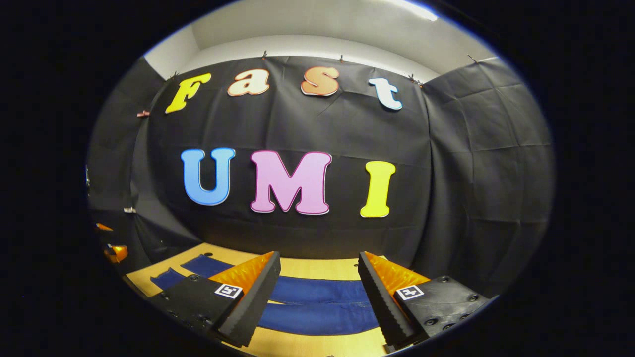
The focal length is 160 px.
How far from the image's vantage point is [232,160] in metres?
0.68

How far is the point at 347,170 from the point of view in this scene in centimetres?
71.5

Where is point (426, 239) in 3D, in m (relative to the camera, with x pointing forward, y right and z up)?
(0.756, 0.669, -0.398)

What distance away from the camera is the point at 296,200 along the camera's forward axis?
70.0cm

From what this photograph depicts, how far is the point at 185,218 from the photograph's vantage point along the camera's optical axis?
67.6cm

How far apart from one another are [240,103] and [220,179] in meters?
0.46

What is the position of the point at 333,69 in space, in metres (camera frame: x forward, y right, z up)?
(0.726, 0.088, 0.771)

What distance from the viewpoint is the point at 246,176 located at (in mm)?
691

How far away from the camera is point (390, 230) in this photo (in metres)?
0.77

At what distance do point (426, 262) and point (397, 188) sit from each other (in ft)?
1.91

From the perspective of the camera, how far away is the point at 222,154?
67.0cm

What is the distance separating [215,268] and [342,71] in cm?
139.5

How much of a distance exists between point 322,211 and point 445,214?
2.312 ft

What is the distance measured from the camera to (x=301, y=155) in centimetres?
69.1

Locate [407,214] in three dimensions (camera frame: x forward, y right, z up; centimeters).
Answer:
(77.3, 49.8, -20.3)

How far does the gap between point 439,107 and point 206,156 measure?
1420 millimetres

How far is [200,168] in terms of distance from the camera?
2.176ft

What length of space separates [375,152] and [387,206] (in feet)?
1.03
